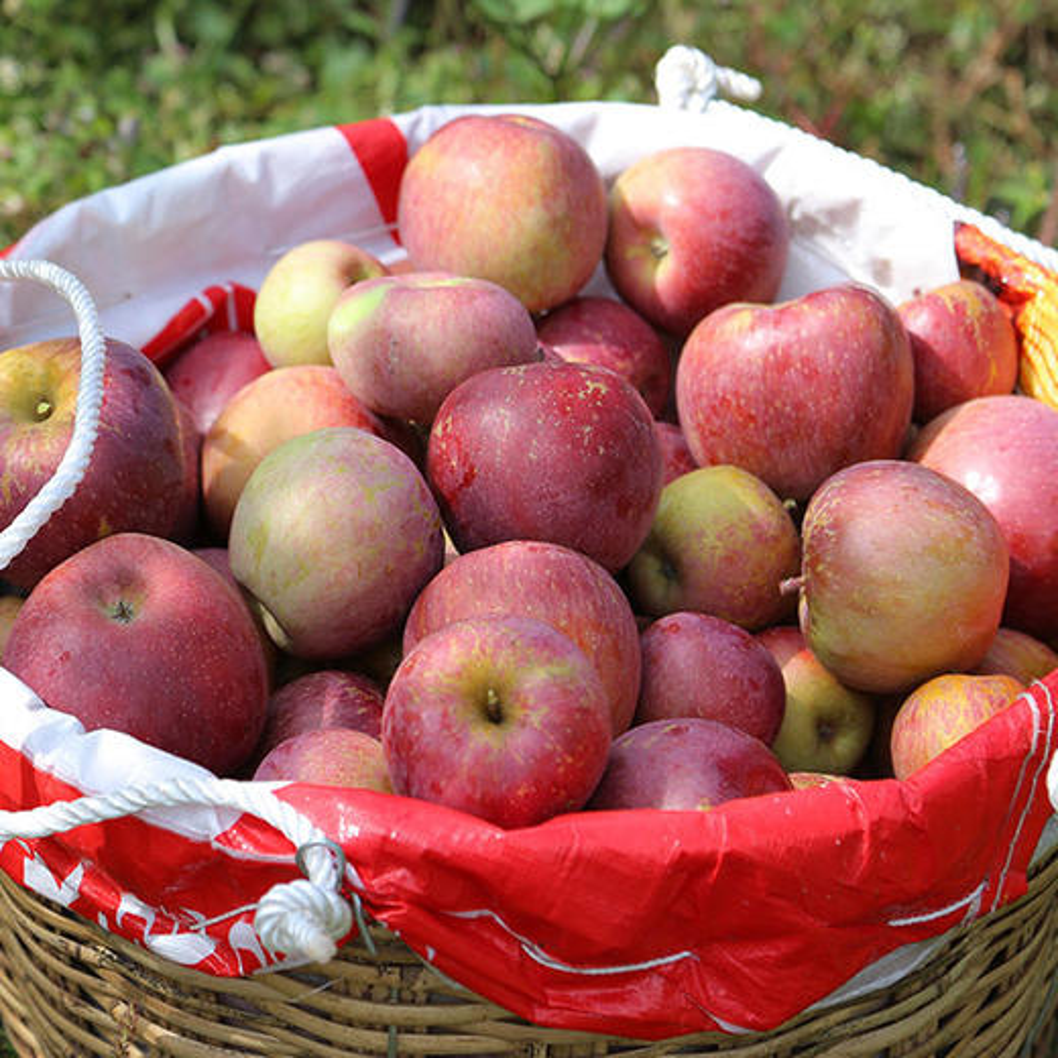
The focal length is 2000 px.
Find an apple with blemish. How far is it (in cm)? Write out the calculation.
Location: (546, 460)
Edges: (430, 440), (660, 479)
Apparent span = √((660 - 430)² + (479 - 440)²) = 233 px
Actual span ≈ 7.3 cm
Depth = focal length · actual span / apparent span = 2000 · 7.3 / 233 = 62.7 cm
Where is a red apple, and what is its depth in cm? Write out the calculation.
Location: (798, 387)
Edges: (678, 409), (912, 365)
Apparent span = √((912 - 678)² + (409 - 365)²) = 238 px
Actual span ≈ 8.3 cm
Depth = focal length · actual span / apparent span = 2000 · 8.3 / 238 = 69.7 cm
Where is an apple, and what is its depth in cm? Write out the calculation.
Location: (900, 576)
Edges: (894, 460), (904, 690)
Apparent span = √((904 - 894)² + (690 - 460)²) = 230 px
Actual span ≈ 7.2 cm
Depth = focal length · actual span / apparent span = 2000 · 7.2 / 230 = 62.6 cm
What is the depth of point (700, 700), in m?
0.602
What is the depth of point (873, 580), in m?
0.625
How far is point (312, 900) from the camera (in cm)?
47.9
